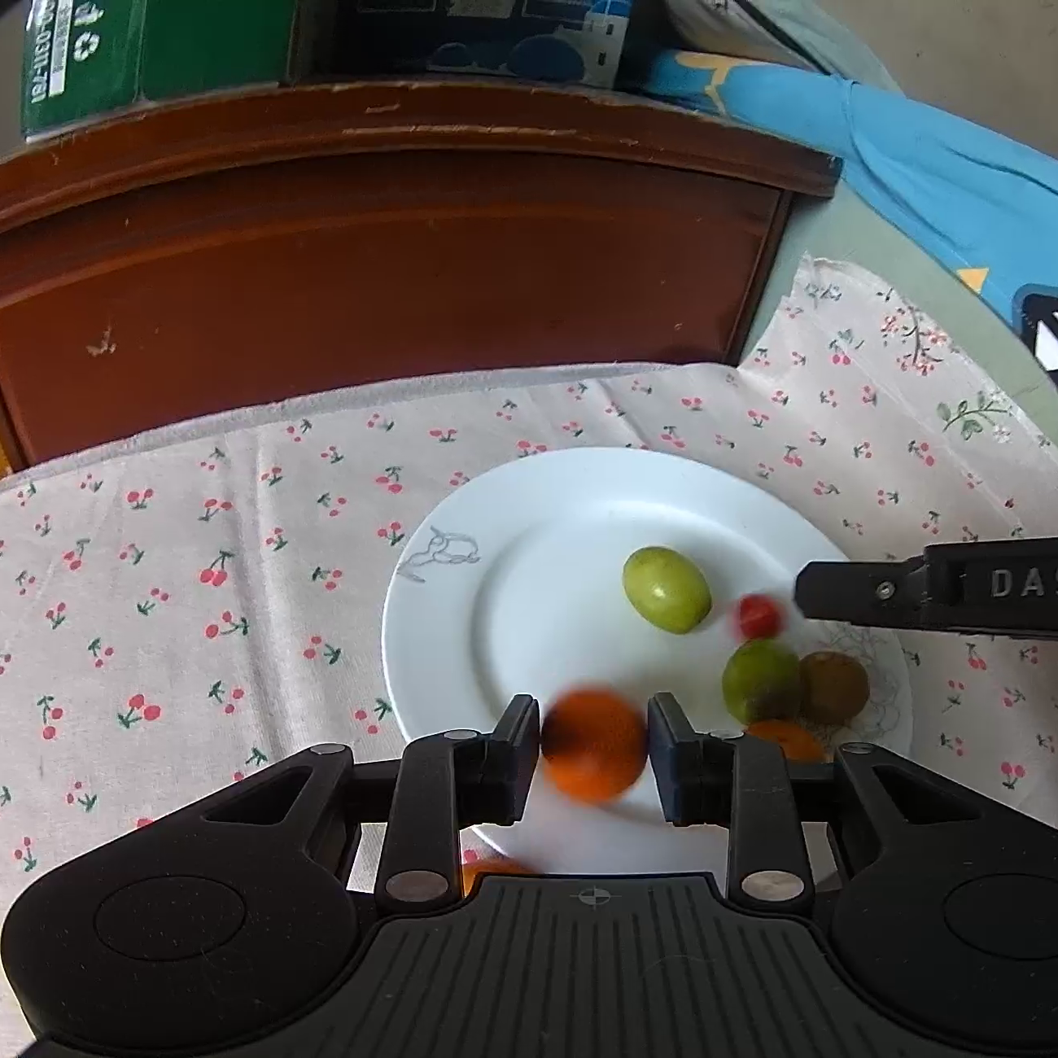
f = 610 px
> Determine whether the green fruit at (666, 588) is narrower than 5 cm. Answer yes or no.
yes
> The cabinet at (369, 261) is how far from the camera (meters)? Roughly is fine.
0.24 m
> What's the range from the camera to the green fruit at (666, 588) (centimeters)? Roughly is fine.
22 cm
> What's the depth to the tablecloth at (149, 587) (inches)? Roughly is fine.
8 in
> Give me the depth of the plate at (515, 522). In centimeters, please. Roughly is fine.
25 cm
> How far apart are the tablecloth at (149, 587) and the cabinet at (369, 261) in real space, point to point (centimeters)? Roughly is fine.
17 cm
